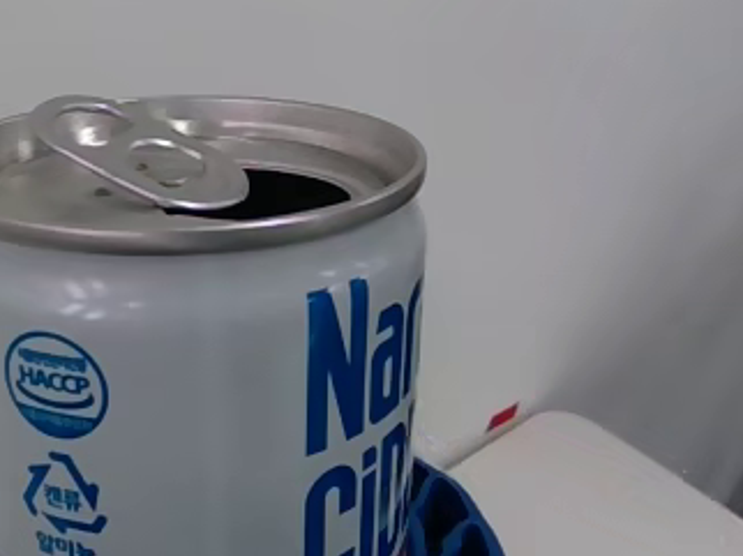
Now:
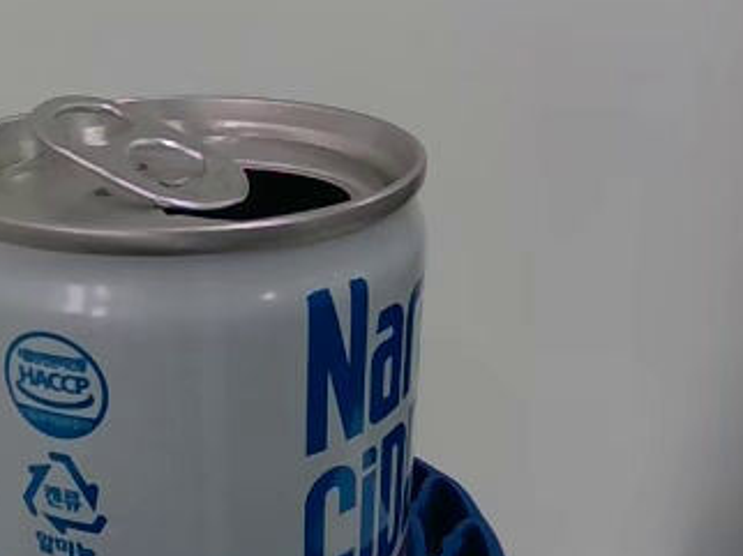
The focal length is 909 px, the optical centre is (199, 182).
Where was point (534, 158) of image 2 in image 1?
[505, 96]
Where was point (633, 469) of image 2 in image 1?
[535, 308]
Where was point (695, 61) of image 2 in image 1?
[629, 44]
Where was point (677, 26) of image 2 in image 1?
[619, 21]
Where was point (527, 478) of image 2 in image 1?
[462, 296]
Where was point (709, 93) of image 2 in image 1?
[636, 66]
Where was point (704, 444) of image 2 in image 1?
[591, 303]
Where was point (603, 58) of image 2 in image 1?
[562, 39]
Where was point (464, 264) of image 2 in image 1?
[449, 155]
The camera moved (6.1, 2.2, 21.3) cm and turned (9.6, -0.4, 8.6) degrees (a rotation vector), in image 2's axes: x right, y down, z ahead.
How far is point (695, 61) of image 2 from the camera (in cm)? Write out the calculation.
Same point in image 1: (629, 44)
Lens distortion: small
Corrected for the turn = (629, 44) rotated by (-9.6, 0.4, -8.6) degrees = (616, 134)
Parallax in x = 616 − 695 = -79 px
Pixels from centre = 616 − 199 = 417 px
Depth = (focal length × move right − pixels from centre × move ahead) / parallax = (909 × 6.1 − 417 × 21.3) / (-79) = (5544.9 − 8882.1) / (-79) = -3337.2 / (-79) = 42.2 cm
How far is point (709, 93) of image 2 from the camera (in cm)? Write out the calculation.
Same point in image 1: (636, 66)
Lens distortion: small
Corrected for the turn = (636, 66) rotated by (-9.6, 0.4, -8.6) degrees = (627, 154)
Parallax in x = 627 − 709 = -82 px
Pixels from centre = 627 − 199 = 428 px
Depth = (focal length × move right − pixels from centre × move ahead) / parallax = (909 × 6.1 − 428 × 21.3) / (-82) = (5544.9 − 9116.4) / (-82) = -3571.5 / (-82) = 43.6 cm
